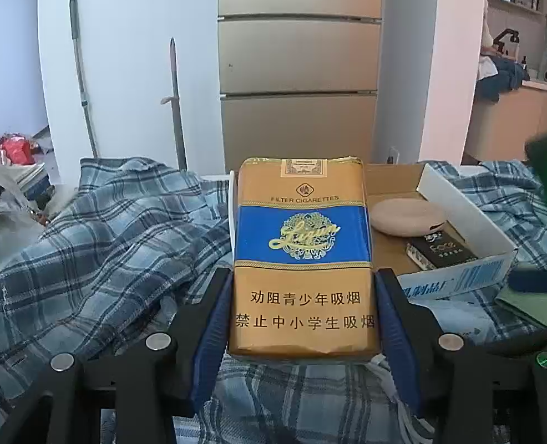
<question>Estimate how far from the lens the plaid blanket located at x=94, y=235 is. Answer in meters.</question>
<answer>0.283m</answer>
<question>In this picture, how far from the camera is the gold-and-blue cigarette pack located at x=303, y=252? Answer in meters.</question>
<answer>0.120m</answer>
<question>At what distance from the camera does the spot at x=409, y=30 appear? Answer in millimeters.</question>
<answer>1176mm</answer>
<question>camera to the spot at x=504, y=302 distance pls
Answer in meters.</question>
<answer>0.238m</answer>
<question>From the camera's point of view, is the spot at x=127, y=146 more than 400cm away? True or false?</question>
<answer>False</answer>
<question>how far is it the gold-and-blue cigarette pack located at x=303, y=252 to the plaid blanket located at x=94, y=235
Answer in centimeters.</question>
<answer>23.9cm</answer>
